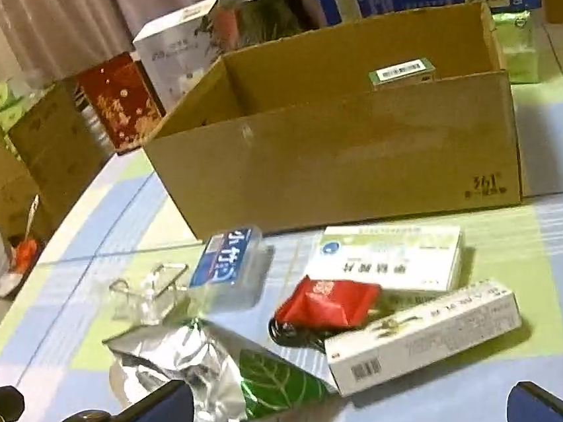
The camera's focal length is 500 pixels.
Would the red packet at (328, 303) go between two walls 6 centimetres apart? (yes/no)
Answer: Yes.
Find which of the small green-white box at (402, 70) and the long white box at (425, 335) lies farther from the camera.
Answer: The small green-white box.
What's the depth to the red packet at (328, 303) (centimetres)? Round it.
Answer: 34 centimetres.
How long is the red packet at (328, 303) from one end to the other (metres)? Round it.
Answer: 0.06 metres.
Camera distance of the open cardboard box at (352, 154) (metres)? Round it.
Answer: 0.42 metres.
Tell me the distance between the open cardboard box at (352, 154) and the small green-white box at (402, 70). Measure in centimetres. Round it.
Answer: 9 centimetres.
